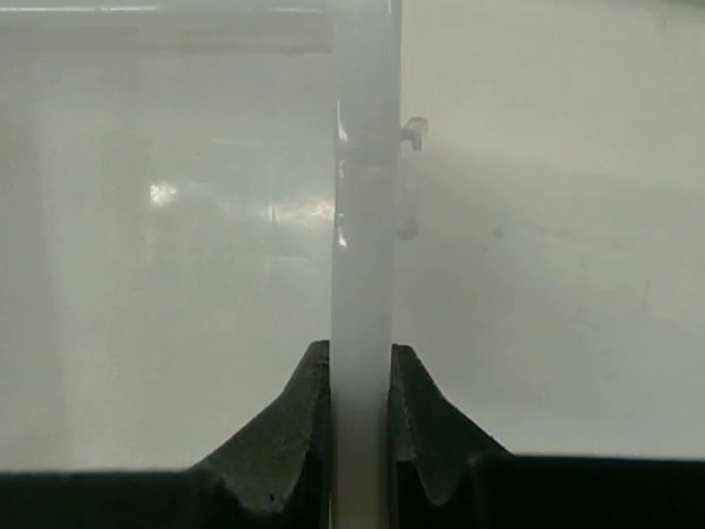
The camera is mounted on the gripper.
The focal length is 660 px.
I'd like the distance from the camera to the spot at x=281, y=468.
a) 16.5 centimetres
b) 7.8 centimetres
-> b) 7.8 centimetres
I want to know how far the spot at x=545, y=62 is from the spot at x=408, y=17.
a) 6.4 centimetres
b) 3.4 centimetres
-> a) 6.4 centimetres
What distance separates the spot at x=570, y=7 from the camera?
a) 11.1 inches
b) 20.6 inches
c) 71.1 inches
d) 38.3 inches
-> a) 11.1 inches
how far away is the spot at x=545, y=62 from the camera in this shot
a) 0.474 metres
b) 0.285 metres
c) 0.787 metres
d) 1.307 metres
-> b) 0.285 metres
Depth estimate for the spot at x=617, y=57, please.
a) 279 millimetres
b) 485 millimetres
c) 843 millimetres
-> a) 279 millimetres
